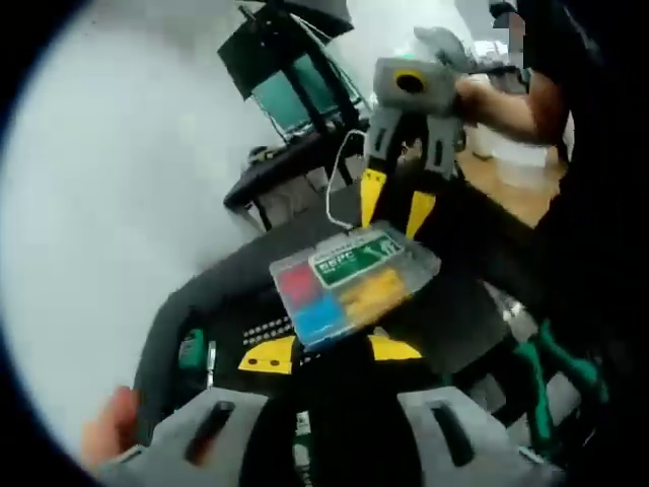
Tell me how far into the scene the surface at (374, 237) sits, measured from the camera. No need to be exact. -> roughly 0.17 metres
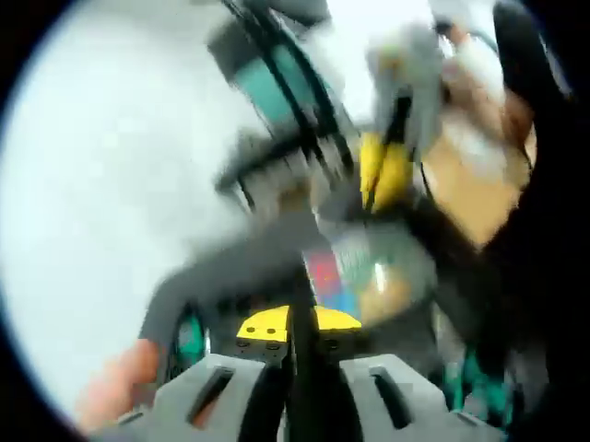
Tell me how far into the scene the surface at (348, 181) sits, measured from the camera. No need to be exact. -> roughly 0.36 metres
